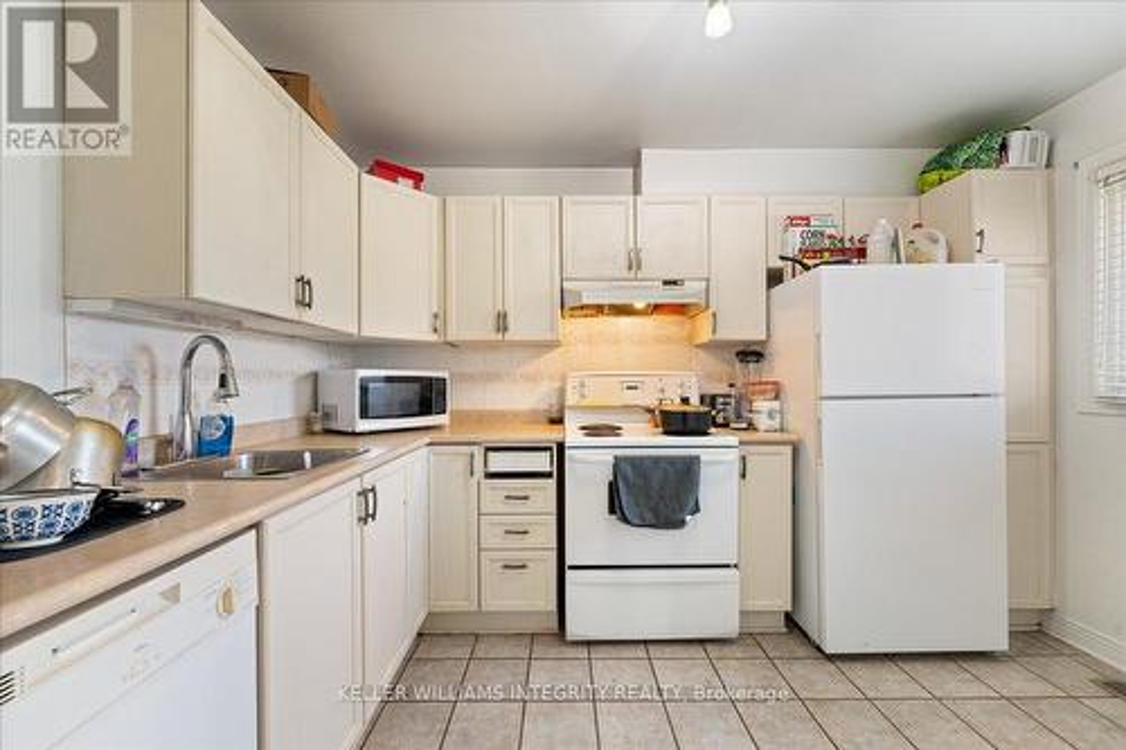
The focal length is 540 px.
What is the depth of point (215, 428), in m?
1.795
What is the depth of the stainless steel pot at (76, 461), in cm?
108.2
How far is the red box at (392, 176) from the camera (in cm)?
273.0
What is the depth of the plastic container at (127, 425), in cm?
148.4
